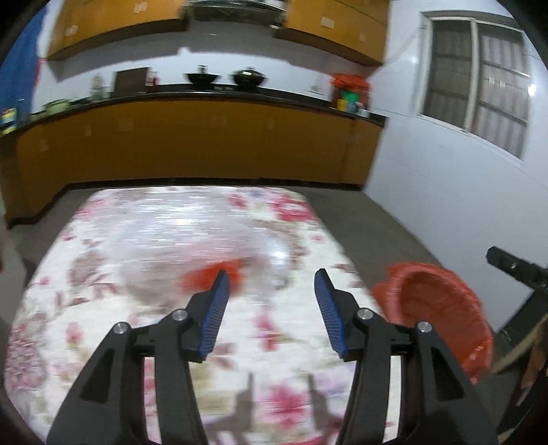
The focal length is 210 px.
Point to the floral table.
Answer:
(85,325)

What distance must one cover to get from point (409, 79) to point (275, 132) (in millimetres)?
1409

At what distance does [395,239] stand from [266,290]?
148.9cm

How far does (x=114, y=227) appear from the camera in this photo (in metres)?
0.32

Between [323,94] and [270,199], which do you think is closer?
[270,199]

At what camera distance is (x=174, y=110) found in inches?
50.39

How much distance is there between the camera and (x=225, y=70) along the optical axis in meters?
1.61

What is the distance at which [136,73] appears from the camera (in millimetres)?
1323

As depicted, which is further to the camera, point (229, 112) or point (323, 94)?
point (323, 94)

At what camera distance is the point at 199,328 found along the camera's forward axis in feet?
0.22

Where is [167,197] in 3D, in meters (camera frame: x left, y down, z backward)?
(0.233, -0.058, -0.425)

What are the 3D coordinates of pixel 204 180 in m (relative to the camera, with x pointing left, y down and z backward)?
(0.574, -0.358, -1.684)

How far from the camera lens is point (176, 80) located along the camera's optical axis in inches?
60.44

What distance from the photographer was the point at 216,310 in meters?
0.09

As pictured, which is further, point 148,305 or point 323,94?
point 323,94

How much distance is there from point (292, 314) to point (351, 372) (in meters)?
0.10

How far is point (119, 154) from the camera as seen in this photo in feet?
4.30

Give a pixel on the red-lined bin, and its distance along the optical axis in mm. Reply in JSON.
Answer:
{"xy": [442, 308], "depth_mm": 335}

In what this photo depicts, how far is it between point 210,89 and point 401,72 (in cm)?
180.3
